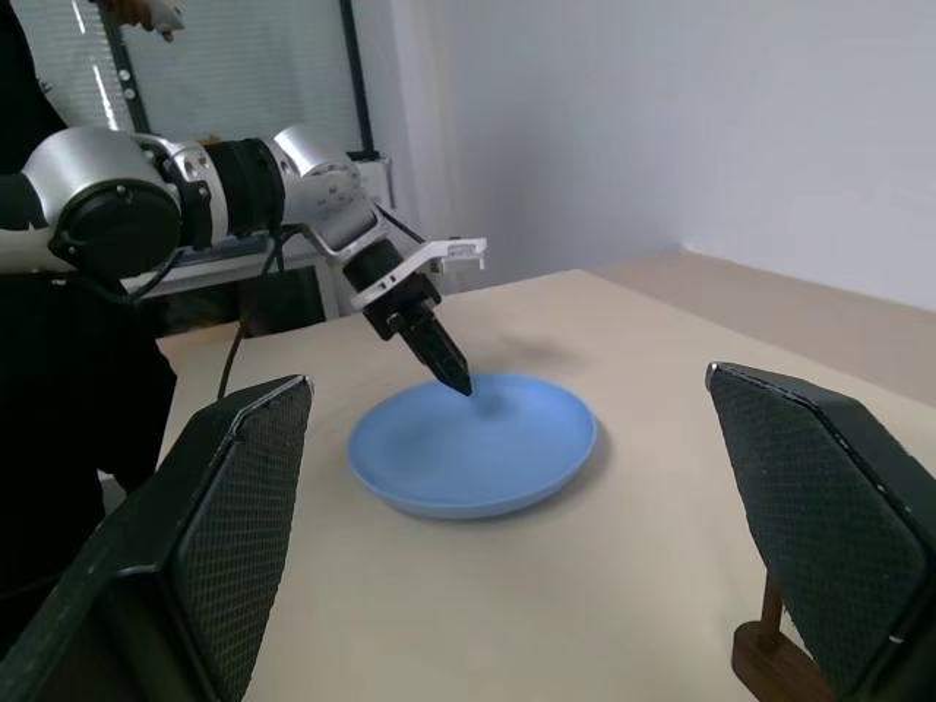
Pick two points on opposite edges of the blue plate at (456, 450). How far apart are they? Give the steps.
Real size: about 18.4 cm
Opposite edges: (351, 466), (596, 429)
Apparent size = sqrt((596 - 351)^2 + (466 - 429)^2) = 248 px
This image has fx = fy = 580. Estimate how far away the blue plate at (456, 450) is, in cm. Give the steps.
Depth = focal length * real size / apparent size = 580 * 18.4 / 248 = 43.0 cm
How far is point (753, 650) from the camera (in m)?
0.258
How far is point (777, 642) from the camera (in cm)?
25.6
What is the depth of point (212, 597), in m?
0.061
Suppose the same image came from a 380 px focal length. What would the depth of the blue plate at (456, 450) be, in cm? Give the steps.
Depth = focal length * real size / apparent size = 380 * 18.4 / 248 = 28.2 cm
